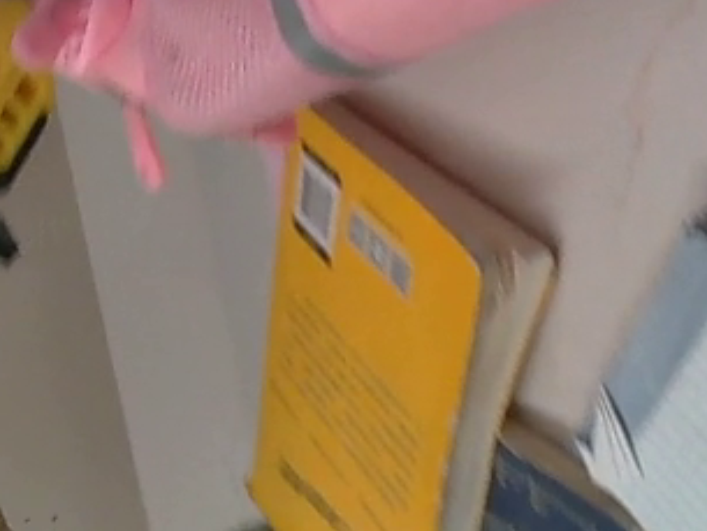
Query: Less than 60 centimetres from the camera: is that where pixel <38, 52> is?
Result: Yes.
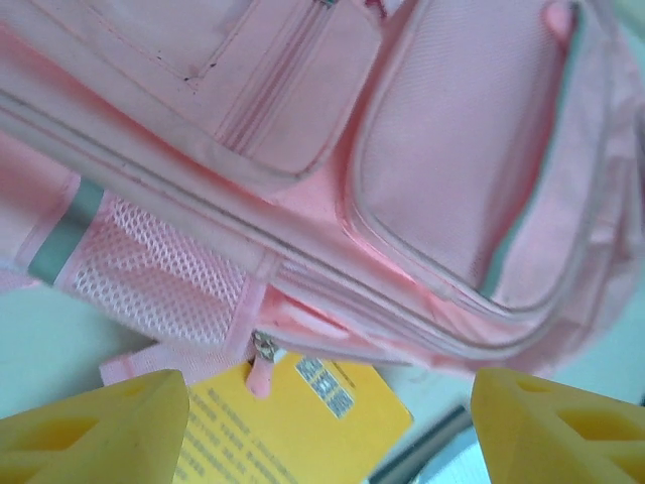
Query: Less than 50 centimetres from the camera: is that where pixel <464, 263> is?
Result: Yes.
